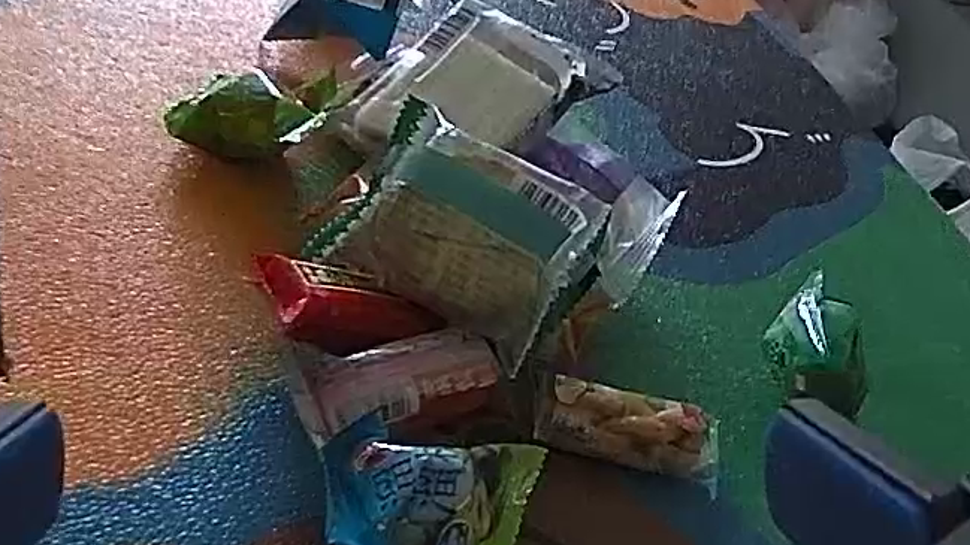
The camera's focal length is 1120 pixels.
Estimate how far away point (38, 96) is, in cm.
39.2
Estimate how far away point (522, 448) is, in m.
0.30
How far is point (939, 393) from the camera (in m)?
0.40
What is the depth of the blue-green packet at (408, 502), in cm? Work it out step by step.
True size ≈ 5.1 cm
Edges: (325, 489), (522, 522)
Apparent size = √((522 − 325)² + (522 − 489)²) = 200 px
Depth = focal length × true size ÷ apparent size = 1120 × 5.1 ÷ 200 = 28.6 cm
